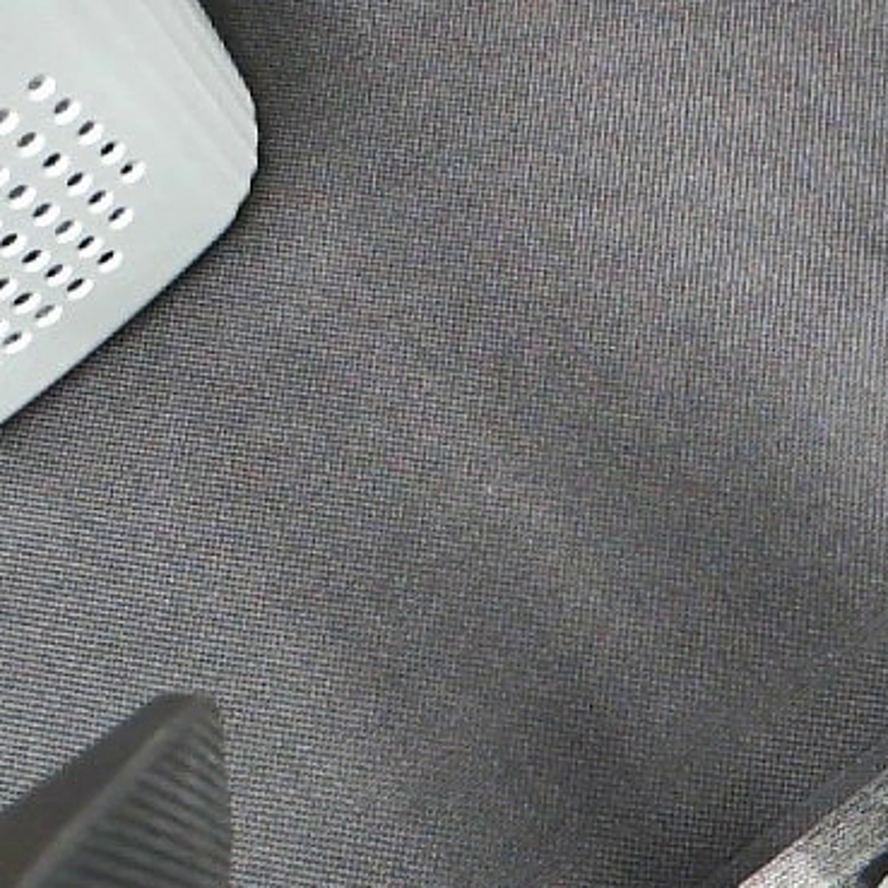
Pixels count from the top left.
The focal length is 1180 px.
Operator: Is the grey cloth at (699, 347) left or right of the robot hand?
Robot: right
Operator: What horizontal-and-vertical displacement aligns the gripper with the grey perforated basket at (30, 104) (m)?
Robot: 0.109 m to the left, 0.054 m up
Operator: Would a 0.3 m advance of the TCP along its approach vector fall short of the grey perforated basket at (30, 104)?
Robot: no
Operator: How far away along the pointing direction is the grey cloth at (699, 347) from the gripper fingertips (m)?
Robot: 0.210 m
